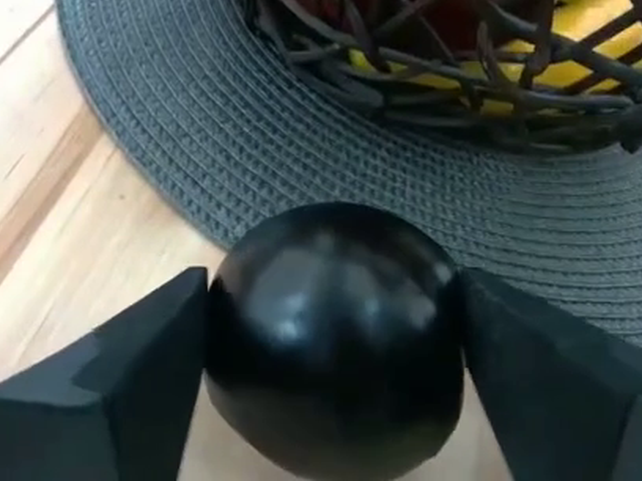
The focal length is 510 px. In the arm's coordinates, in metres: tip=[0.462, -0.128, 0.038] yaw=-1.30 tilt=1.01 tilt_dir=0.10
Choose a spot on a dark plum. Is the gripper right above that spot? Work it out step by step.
Dark plum: at (329, 327)
Spot straight below the gripper: (334, 292)
Offset right in the image ≈ -0.006 m
Offset up in the image ≈ -0.013 m
Image right, in the arm's axes = (cos(yaw), sin(yaw)) = (cos(-1.30), sin(-1.30)) = (0.267, -0.964)
Image up, in the arm's axes = (-sin(yaw), cos(yaw)) = (0.964, 0.267)
Move = offset right · image right + offset up · image up = -0.006 · (0.267, -0.964) + (-0.013) · (0.964, 0.267) = (-0.014, 0.002) m
Goal = tip + move = (0.462, -0.128) + (-0.014, 0.002) = (0.448, -0.126) m
Distance to move = √((-0.014)² + 0.002²) = 0.014 m
Lined up (within 0.02 m)? 0.014 < 0.02, so yes
